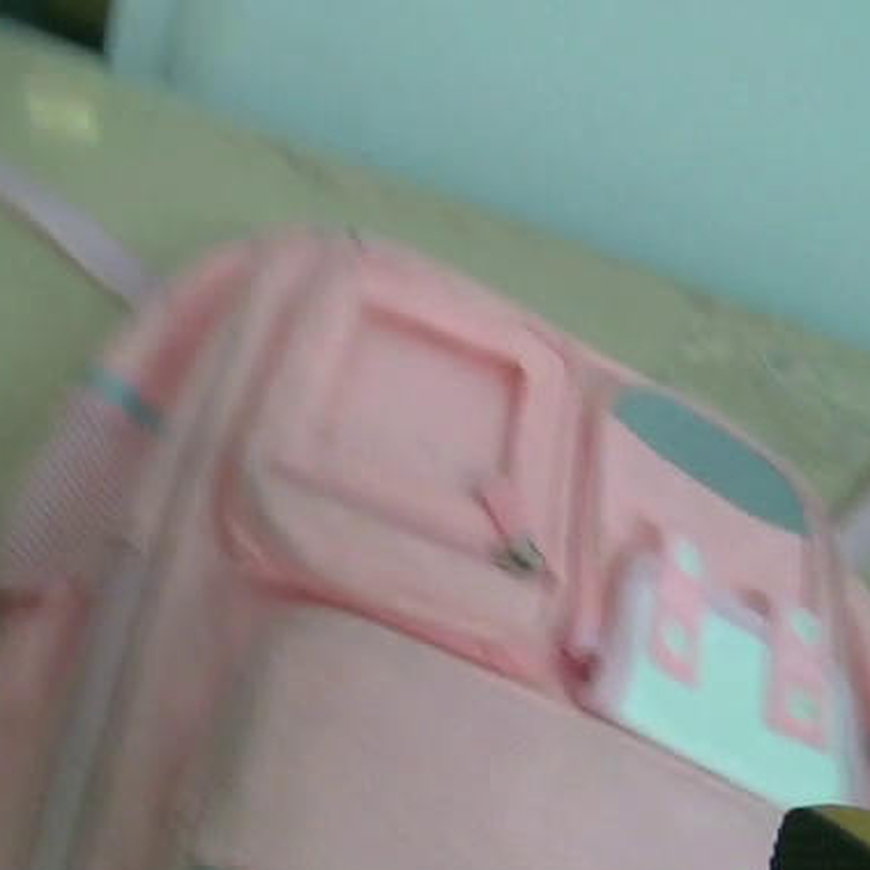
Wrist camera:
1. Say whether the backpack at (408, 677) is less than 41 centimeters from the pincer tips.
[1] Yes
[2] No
1
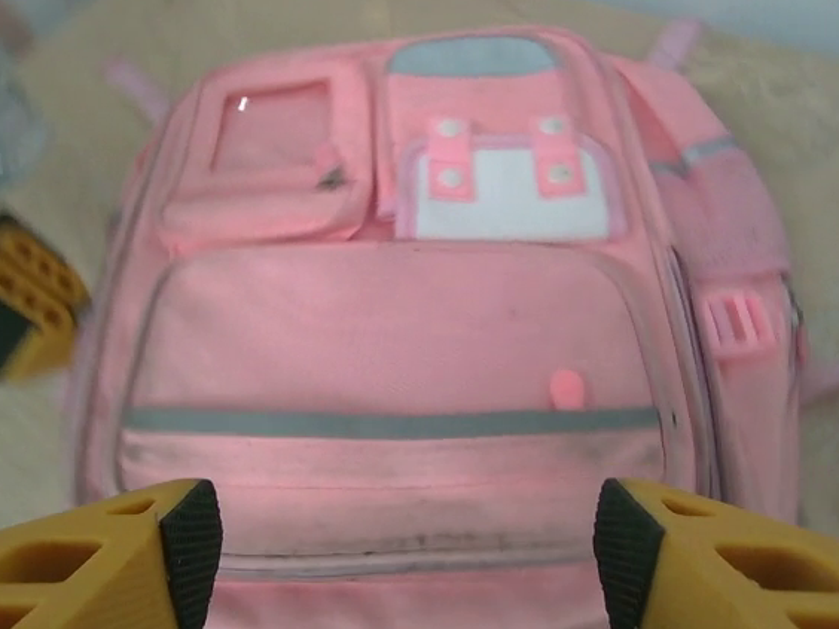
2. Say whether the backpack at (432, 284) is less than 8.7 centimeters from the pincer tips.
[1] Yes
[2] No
2
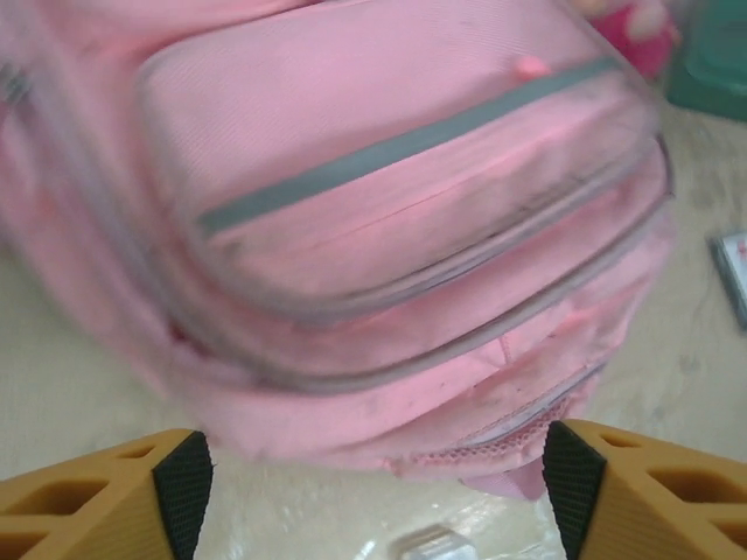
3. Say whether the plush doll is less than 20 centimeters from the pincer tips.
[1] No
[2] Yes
1
